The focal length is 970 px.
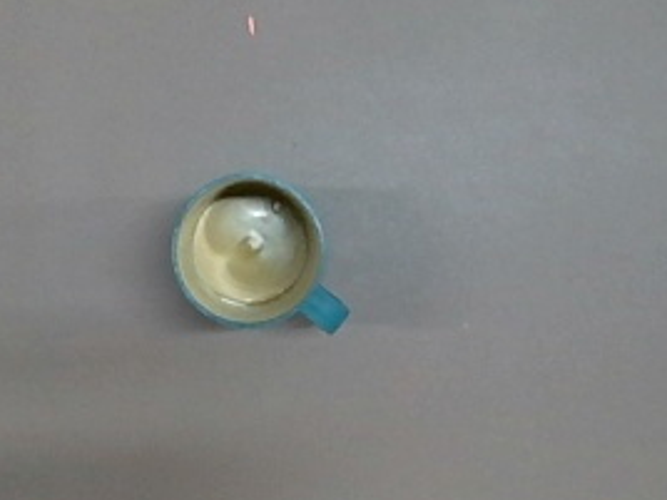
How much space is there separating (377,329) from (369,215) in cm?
7.2

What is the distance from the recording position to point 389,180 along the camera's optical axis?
23.81 inches

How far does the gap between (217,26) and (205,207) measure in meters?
0.11

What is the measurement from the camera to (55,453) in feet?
1.95

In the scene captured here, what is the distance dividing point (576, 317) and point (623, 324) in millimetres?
30

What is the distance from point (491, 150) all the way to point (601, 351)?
143mm

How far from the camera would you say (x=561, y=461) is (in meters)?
0.61

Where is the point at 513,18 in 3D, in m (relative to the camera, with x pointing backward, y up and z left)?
(-0.607, 0.143, -0.111)

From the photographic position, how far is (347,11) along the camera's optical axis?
601 mm

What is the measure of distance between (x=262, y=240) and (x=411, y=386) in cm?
13.1

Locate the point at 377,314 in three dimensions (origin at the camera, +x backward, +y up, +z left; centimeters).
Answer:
(-60.6, -4.1, -2.6)

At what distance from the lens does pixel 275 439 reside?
1.979ft

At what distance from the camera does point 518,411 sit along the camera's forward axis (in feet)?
2.01

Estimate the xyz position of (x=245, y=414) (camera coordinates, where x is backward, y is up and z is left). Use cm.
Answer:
(-60.2, -10.3, 5.6)

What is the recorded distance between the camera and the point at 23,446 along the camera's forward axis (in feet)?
1.95

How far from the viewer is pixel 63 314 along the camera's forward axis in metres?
0.59

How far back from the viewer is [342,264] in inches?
23.78

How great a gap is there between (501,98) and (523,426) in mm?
205
